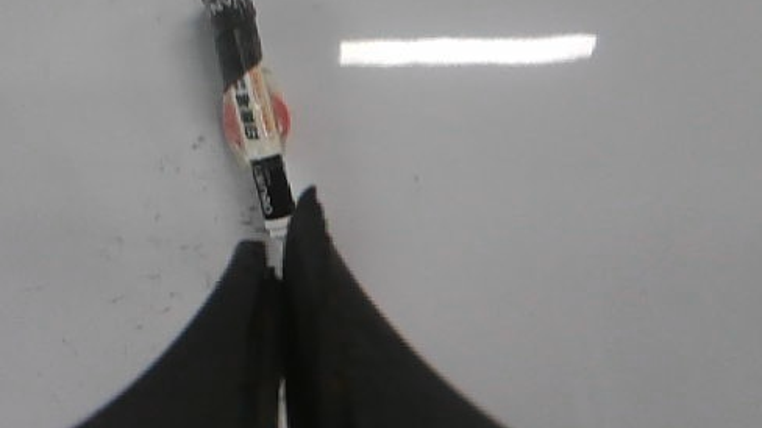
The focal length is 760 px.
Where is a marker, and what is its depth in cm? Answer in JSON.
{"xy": [258, 122], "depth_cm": 32.7}
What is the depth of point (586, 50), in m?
0.35
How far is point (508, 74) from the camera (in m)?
0.35
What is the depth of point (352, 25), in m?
0.35
